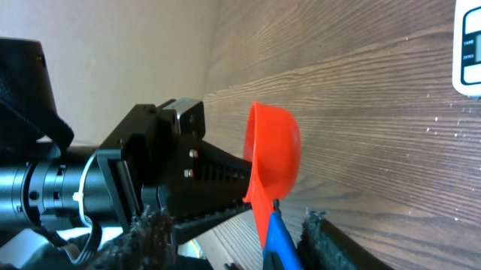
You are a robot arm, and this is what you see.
Q: The scale seen at (467,45): offset from the fingertips, in the hand frame?
A: right 16.9 cm, then up 5.6 cm, then forward 12.0 cm
Q: How far left or right of the fingertips is the orange scoop seen at (273,138)?
A: right 1.9 cm
Q: Forward distance along the gripper's pointing direction, fingertips to the orange scoop seen at (273,138)?
A: 5.3 cm
